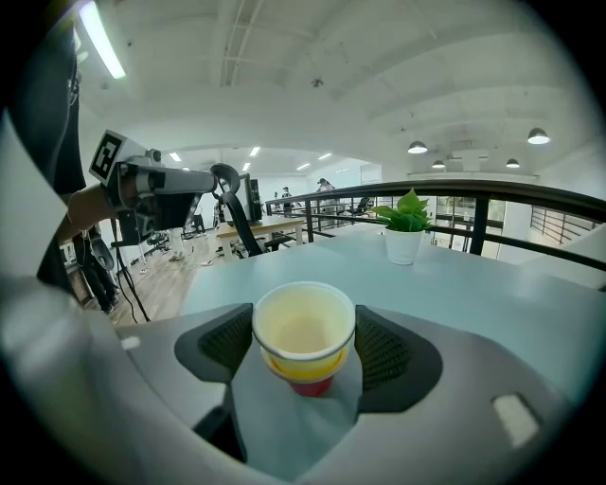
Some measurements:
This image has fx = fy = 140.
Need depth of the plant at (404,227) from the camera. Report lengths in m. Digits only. 0.342
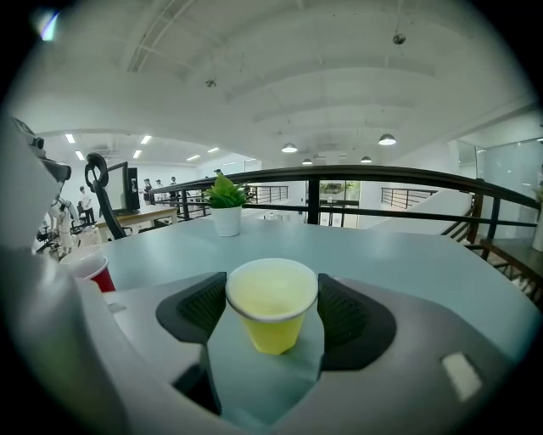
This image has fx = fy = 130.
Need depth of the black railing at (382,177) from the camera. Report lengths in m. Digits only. 0.521
